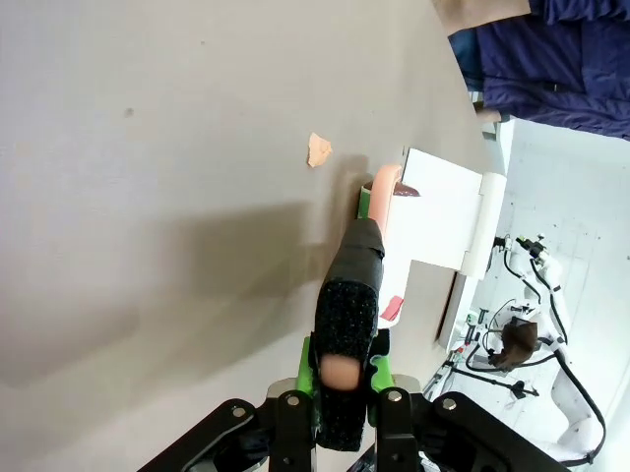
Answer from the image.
distance camera to the point at (591, 296) - 2741 mm
Euclidean distance the point at (214, 145) to the point at (591, 296) - 3838 mm
far object the point at (353, 308) vs the point at (214, 145) - the point at (214, 145)
farther one between the point at (314, 189) and the point at (452, 159) - the point at (452, 159)
